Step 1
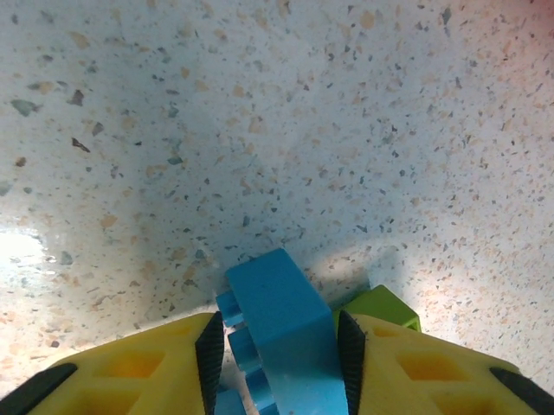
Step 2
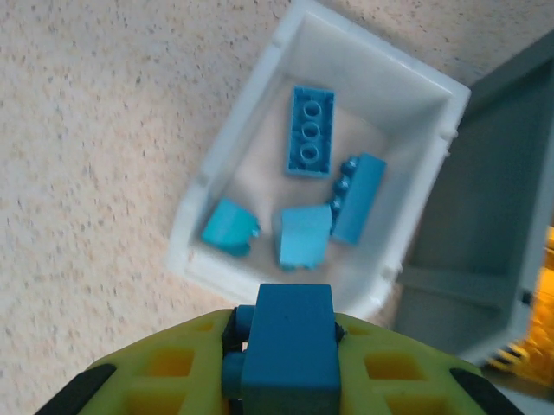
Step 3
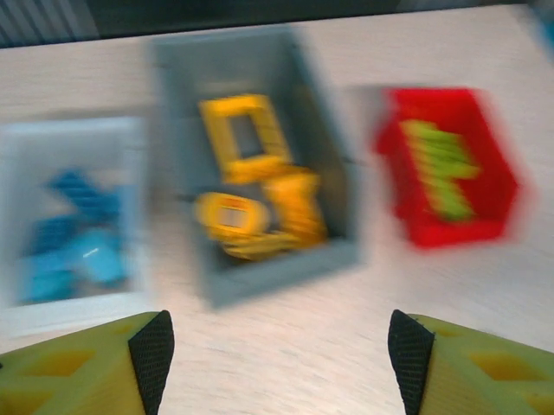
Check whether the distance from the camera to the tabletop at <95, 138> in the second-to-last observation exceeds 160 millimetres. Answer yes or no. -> Yes.
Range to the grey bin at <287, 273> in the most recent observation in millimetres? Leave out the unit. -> 301
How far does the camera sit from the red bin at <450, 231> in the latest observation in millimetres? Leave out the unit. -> 351
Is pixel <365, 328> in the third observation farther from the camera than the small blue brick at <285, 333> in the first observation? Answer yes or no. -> Yes.
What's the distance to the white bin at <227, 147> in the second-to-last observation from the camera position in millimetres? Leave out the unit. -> 179
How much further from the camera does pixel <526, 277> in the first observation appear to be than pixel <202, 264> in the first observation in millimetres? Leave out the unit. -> 69
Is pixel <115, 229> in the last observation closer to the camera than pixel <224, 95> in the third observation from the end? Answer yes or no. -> No.
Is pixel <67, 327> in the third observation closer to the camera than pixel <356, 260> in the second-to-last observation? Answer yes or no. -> No.
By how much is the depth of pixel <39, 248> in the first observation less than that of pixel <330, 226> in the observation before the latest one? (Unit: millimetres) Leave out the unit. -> 152
